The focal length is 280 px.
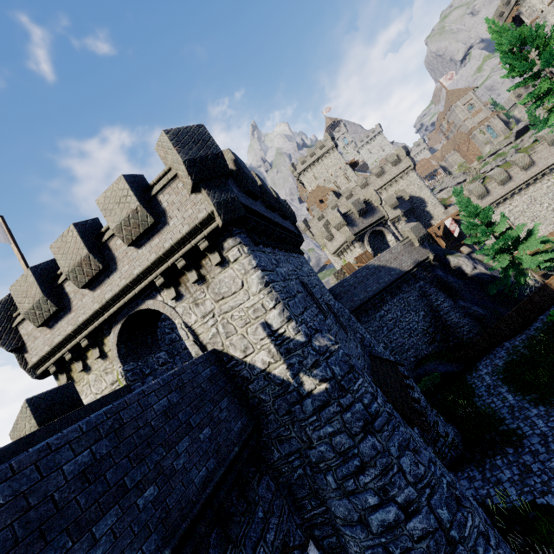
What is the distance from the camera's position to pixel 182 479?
215 inches

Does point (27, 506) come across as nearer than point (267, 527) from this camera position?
Yes

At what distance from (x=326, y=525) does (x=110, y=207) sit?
1163 cm

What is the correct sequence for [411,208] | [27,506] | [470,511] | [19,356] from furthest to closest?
[411,208] → [19,356] → [470,511] → [27,506]

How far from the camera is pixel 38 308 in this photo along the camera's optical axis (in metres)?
9.88

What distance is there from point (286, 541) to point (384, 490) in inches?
116

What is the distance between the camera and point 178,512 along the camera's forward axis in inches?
199

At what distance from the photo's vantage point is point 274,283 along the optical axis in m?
8.66

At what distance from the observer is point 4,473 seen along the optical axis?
358cm

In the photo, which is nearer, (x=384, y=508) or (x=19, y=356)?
(x=384, y=508)

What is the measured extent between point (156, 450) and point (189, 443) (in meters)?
0.86

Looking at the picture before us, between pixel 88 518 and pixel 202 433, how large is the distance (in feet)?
9.00

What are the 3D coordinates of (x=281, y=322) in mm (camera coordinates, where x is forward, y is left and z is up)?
(8289, -142, -1360)

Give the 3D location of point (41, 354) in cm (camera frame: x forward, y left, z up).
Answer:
(1052, 896, -294)

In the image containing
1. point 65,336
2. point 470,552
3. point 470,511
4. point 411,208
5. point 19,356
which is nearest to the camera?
point 470,552

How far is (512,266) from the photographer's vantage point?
2181 centimetres

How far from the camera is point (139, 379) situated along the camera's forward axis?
10242mm

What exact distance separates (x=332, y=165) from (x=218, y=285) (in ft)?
197

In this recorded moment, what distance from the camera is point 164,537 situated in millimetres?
4637

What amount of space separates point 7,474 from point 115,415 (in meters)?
1.63

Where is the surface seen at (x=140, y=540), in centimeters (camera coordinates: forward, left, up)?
(435, 214, -414)

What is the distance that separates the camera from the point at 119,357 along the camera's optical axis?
396 inches

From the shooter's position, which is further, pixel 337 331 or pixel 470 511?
pixel 337 331
